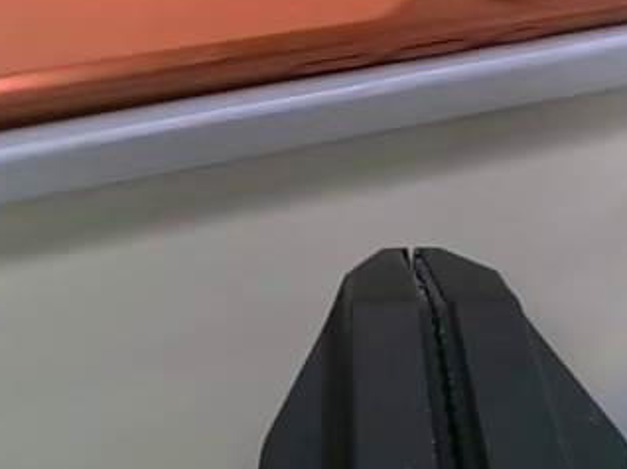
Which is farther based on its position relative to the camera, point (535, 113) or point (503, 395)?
point (535, 113)

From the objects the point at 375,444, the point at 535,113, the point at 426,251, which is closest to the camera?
the point at 375,444

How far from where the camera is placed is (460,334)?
73mm

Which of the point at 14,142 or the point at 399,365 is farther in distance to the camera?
the point at 14,142

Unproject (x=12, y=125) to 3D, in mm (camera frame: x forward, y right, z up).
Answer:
(119, -45, 17)

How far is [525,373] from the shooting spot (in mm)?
69

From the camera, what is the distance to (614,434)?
66 millimetres

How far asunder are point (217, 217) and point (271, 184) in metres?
0.010

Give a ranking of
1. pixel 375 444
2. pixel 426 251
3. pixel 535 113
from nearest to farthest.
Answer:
pixel 375 444 → pixel 426 251 → pixel 535 113

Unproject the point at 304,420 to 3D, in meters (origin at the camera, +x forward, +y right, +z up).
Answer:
(0.070, -0.001, -0.017)

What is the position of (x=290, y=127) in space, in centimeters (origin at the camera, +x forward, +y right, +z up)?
(12.5, -0.4, 1.7)

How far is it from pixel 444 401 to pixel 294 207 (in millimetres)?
63

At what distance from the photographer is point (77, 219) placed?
0.404ft

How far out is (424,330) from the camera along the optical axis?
2.99 inches

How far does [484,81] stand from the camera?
0.422 ft

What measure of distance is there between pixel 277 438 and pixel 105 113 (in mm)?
69

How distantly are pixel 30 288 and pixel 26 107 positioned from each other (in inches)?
1.09

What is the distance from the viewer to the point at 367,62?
12.7cm

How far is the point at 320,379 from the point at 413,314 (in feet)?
0.037

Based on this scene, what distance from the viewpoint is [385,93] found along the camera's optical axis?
0.124 meters

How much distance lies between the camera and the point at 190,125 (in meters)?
0.118
